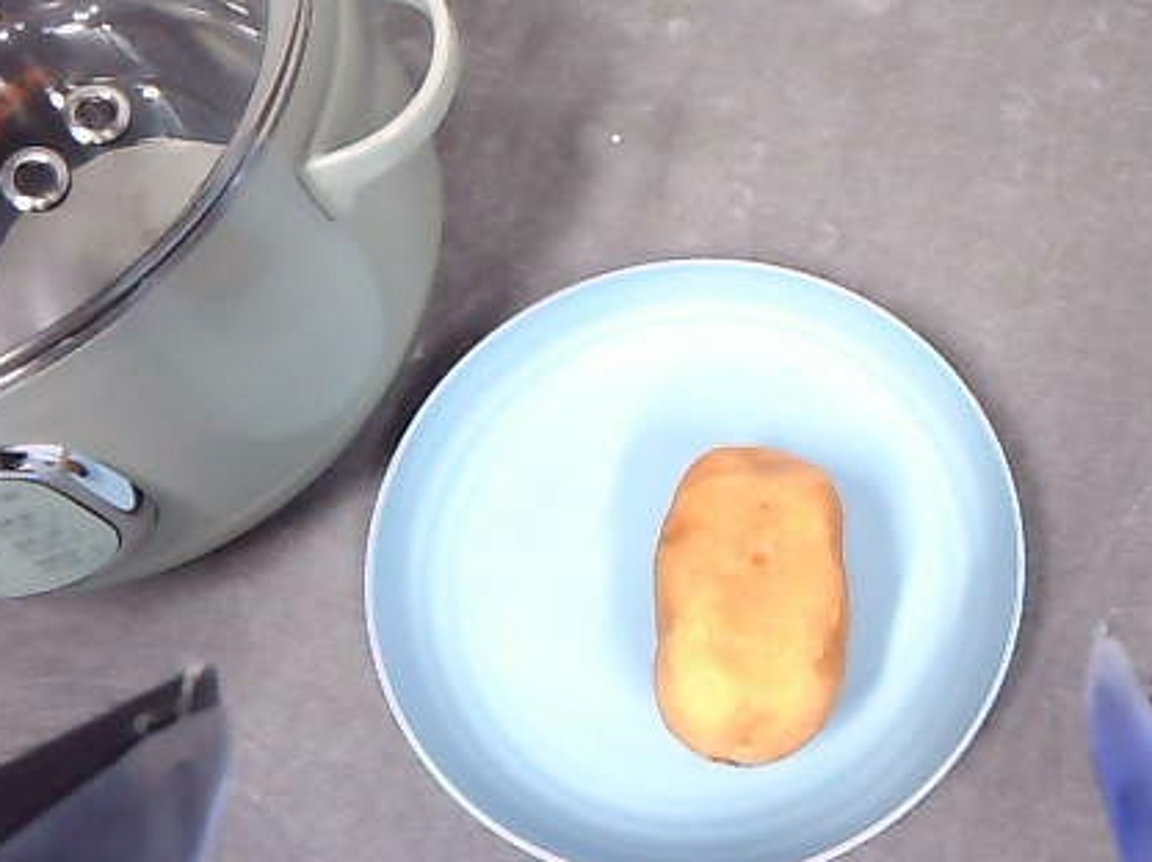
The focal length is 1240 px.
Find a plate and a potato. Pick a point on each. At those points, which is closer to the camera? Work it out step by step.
Plate: at (512, 578), depth ~ 40.1 cm
Potato: at (750, 603), depth ~ 33.6 cm
Compare the depths: 33.6 < 40.1
Answer: potato
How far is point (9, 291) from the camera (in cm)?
43.2
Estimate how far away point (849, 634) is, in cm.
37.9
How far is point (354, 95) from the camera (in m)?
0.34
